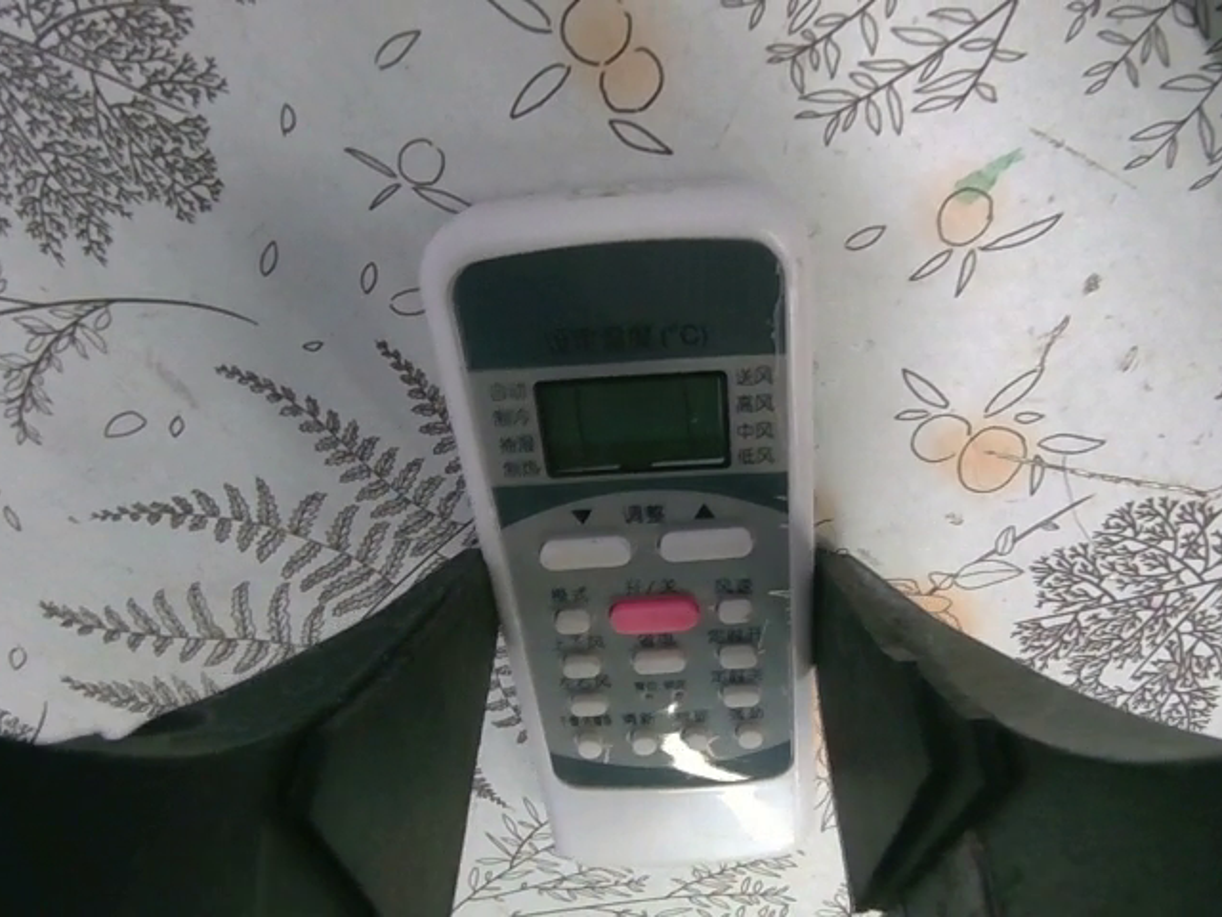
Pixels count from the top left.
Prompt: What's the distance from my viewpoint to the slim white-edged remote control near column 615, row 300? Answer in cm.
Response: 11.0

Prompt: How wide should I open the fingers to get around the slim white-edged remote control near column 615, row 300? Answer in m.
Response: 0.051

